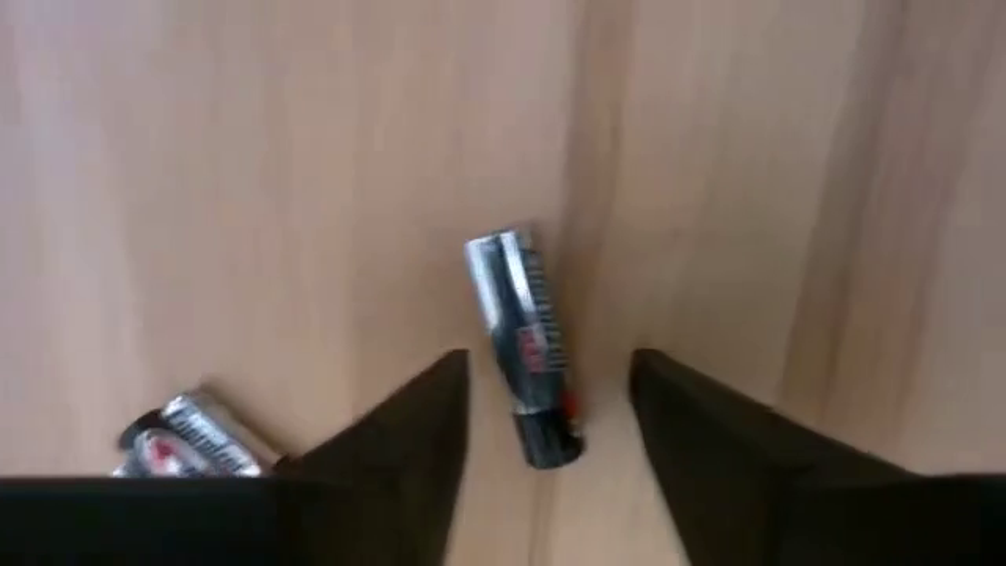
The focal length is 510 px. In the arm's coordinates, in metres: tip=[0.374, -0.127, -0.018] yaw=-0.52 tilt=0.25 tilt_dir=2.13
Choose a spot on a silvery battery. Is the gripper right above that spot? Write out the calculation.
Silvery battery: at (522, 334)
Where the gripper would land: (554, 376)
Offset right in the picture: about -0.004 m
Offset up in the picture: about 0.016 m
Picture right, in the arm's axes = (cos(yaw), sin(yaw)) = (cos(-0.52), sin(-0.52)) = (0.868, -0.497)
Picture up, in the arm's axes = (-sin(yaw), cos(yaw)) = (0.497, 0.868)
Move = offset right * picture right + offset up * picture up = -0.004 * (0.868, -0.497) + 0.016 * (0.497, 0.868) = (0.004, 0.016) m
Goal = tip + move = (0.374, -0.127) + (0.004, 0.016) = (0.378, -0.111) m
Distance to move = sqrt(0.004^2 + 0.016^2) = 0.016 m
Lined up (within 0.02 m)? 0.016 < 0.02, so yes
